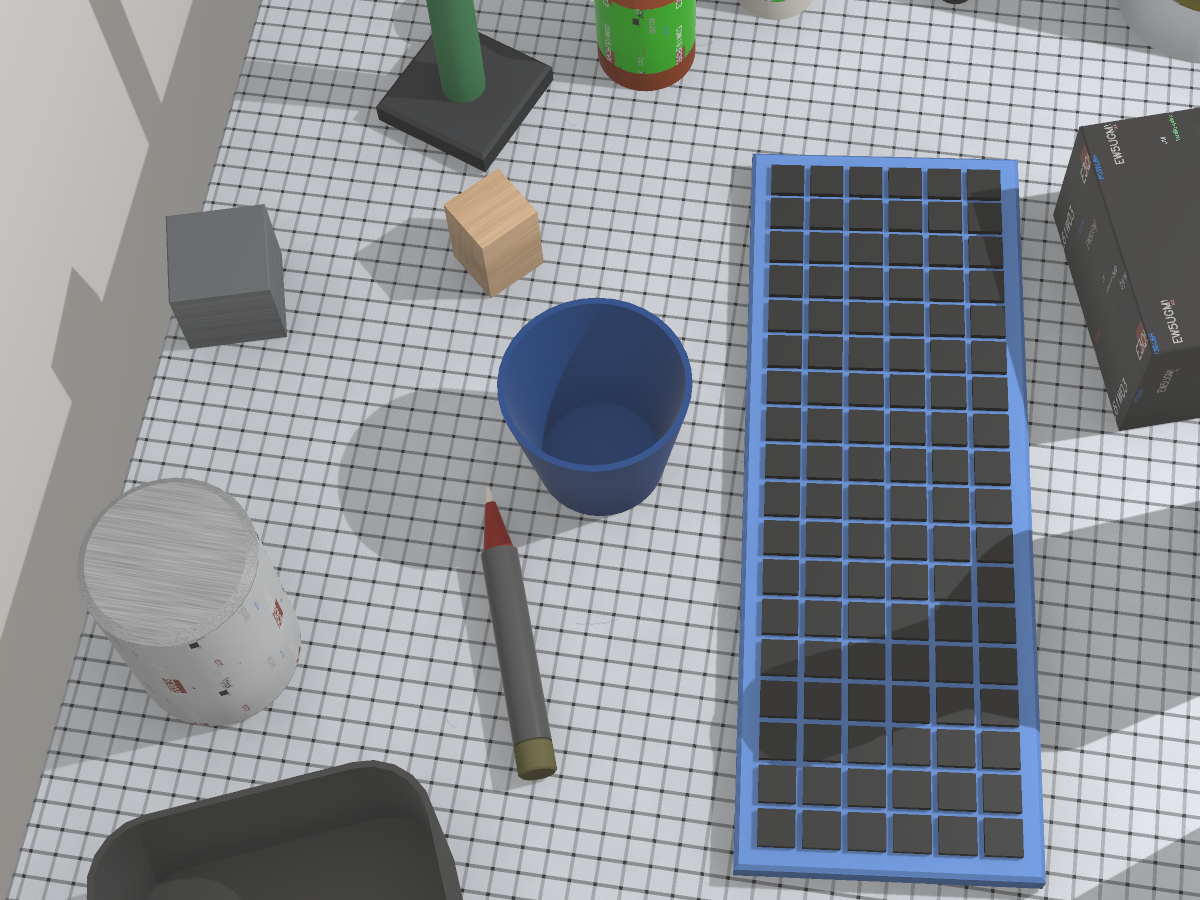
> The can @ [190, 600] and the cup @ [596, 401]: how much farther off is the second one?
Approximately 14.9cm.
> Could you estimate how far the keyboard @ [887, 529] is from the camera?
That's 92.9cm.
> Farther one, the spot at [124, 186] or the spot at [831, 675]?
The farther one is the spot at [124, 186].
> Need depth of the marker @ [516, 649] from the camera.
Its depth is about 90.8cm.
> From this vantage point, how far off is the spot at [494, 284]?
Roughly 99.6cm.
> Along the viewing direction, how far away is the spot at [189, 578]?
The depth is 82.8cm.
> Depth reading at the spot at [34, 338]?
Its depth is about 98.6cm.
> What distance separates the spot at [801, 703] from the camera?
The camera is 89.6cm from the spot at [801, 703].
